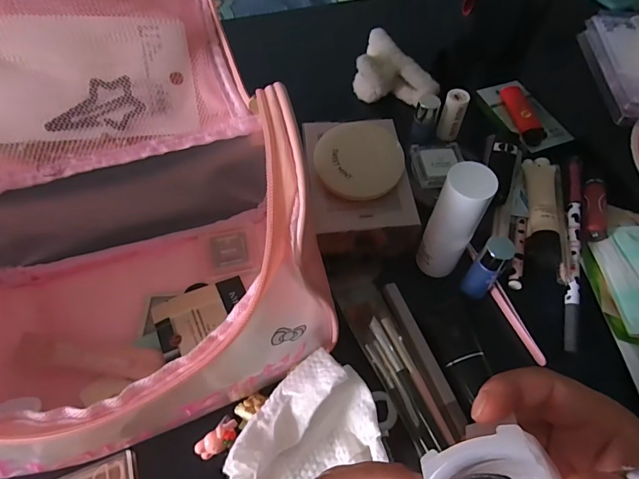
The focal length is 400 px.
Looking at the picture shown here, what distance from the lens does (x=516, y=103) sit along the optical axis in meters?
0.399

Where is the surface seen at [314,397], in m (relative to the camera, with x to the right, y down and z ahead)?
(-0.002, 0.089, 0.228)

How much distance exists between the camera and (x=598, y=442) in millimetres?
165

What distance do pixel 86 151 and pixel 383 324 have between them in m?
0.215

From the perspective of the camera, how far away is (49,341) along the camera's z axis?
27.9 centimetres

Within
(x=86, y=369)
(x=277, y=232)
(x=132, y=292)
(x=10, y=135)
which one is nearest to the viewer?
(x=277, y=232)

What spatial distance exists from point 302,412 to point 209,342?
3.11 inches

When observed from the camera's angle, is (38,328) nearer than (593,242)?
Yes

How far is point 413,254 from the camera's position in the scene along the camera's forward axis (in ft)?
1.066

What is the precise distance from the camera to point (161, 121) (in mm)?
258

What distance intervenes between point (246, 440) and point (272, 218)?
124mm

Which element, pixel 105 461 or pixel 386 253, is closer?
pixel 105 461

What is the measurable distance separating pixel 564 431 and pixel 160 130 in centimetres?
27.2

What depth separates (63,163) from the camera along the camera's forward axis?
0.811ft

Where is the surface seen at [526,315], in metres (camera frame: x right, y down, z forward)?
(0.162, 0.060, 0.302)

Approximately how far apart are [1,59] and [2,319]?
17.2cm

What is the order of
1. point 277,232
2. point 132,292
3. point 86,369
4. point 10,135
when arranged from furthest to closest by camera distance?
point 132,292 > point 86,369 > point 10,135 > point 277,232

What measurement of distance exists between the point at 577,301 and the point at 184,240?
1.011 feet

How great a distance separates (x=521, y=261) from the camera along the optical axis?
1.036 ft

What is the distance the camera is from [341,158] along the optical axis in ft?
1.052

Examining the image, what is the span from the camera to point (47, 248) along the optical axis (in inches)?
12.77

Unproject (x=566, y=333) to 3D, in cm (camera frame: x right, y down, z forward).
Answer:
(18.4, 7.0, 28.6)

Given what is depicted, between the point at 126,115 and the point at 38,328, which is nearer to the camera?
the point at 126,115
